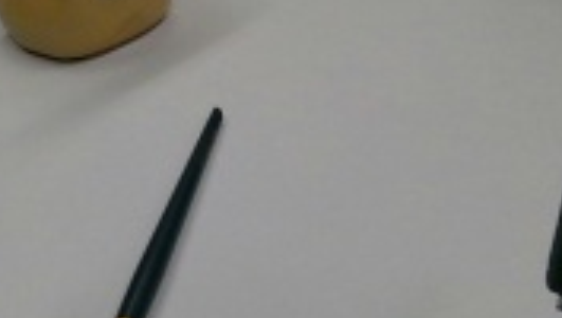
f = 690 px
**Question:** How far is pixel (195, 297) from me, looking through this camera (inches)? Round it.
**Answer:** About 8 inches from the camera.

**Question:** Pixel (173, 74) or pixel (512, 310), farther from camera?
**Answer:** pixel (173, 74)

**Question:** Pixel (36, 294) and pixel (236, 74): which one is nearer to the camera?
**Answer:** pixel (36, 294)

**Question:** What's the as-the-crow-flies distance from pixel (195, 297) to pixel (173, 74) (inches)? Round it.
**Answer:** It comes to 5 inches.

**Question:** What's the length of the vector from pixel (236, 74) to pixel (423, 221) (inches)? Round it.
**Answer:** 4 inches

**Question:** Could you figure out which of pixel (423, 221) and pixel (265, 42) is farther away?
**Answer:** Pixel (265, 42) is further.

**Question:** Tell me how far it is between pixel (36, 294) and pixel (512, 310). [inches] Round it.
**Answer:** approx 5 inches

